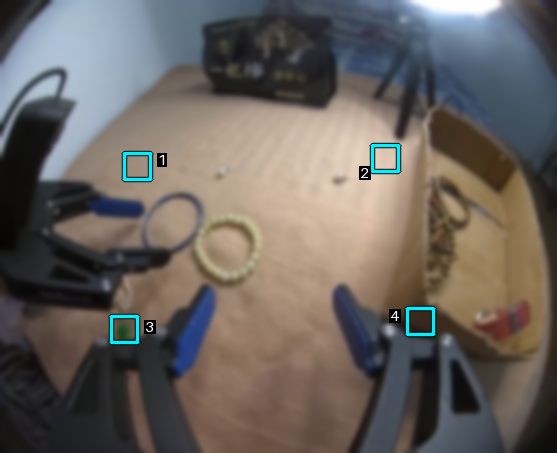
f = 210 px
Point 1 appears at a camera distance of 25 centimetres.
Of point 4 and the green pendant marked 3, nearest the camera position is point 4.
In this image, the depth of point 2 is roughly 22 centimetres.
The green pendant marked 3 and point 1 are 22 centimetres apart.
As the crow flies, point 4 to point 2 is 19 centimetres.
